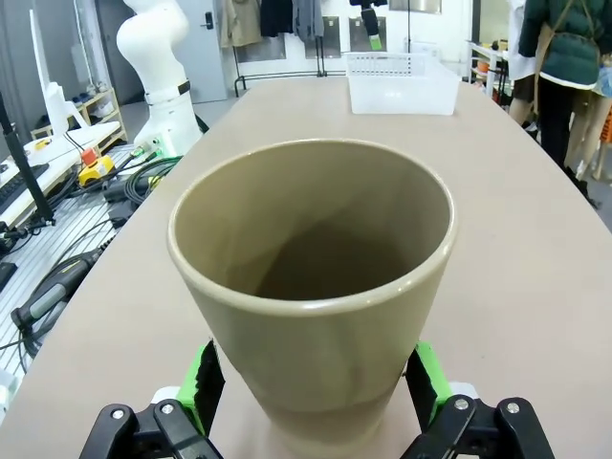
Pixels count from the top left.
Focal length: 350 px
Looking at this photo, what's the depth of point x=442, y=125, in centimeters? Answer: 55.1
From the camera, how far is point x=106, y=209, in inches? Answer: 27.6
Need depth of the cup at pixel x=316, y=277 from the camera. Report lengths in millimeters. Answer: 154
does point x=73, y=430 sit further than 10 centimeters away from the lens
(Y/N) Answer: Y
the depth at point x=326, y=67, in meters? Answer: 3.574
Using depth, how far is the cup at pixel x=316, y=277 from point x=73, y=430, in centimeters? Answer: 22.0
